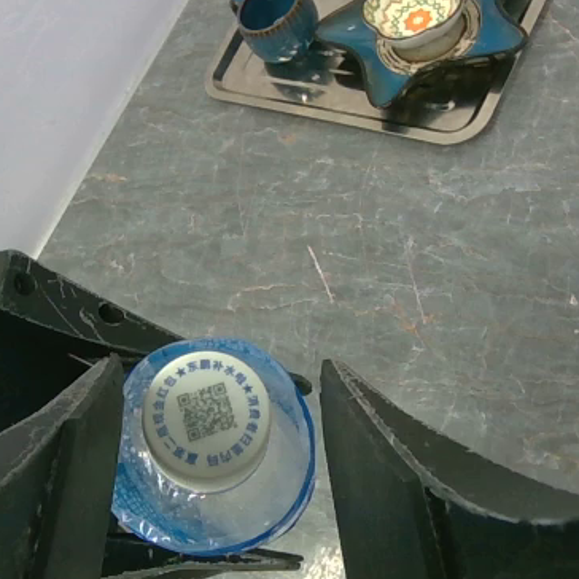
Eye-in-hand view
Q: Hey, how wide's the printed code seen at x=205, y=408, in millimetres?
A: 12 mm
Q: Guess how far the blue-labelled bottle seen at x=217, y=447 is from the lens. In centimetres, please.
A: 15.3 cm
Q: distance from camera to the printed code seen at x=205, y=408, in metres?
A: 0.158 m
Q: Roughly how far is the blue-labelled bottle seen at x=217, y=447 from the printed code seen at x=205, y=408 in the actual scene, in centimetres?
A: 1.0 cm
